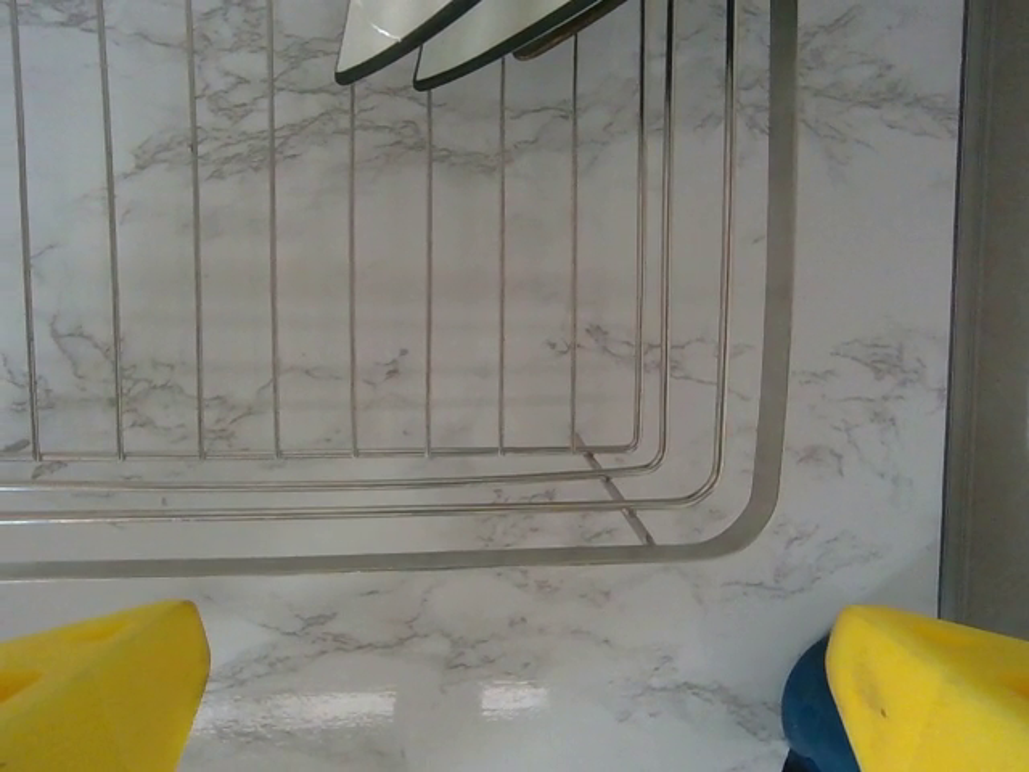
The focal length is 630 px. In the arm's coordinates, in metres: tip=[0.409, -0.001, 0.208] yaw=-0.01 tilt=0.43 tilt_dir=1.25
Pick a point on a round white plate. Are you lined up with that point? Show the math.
Round white plate: pixel (383, 31)
Where the gripper would land: (460, 461)
Gap right in the picture ≈ -0.030 m
Gap up in the picture ≈ 0.154 m
Picture right, in the arm's axes = (cos(yaw), sin(yaw)) = (cos(-0.01), sin(-0.01)) = (1.000, -0.010)
Picture up, in the arm's axes = (-sin(yaw), cos(yaw)) = (0.010, 1.000)
Move = gap right × picture right + gap up × picture up = -0.030 × (1.000, -0.010) + 0.154 × (0.010, 1.000) = (-0.028, 0.154) m
Goal = tip + move = (0.409, -0.001) + (-0.028, 0.154) = (0.381, 0.153) m
Distance to move = √((-0.028)² + 0.154²) = 0.157 m
Lined up (within 0.02 m)? 0.157 ≥ 0.02, so no
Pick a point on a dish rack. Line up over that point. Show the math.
Dish rack: pixel (373, 483)
Where the gripper would land: (460, 461)
Gap right in the picture ≈ -0.039 m
Gap up in the picture ≈ -0.009 m
Picture right, in the arm's axes = (cos(yaw), sin(yaw)) = (cos(-0.01), sin(-0.01)) = (1.000, -0.010)
Picture up, in the arm's axes = (-sin(yaw), cos(yaw)) = (0.010, 1.000)
Move = gap right × picture right + gap up × picture up = -0.039 × (1.000, -0.010) + (-0.009) × (0.010, 1.000) = (-0.039, -0.009) m
Goal = tip + move = (0.409, -0.001) + (-0.039, -0.009) = (0.370, -0.010) m
Distance to move = √((-0.039)² + (-0.009)²) = 0.040 m
Lined up before the move (within 0.02 m)? 0.040 ≥ 0.02, so no
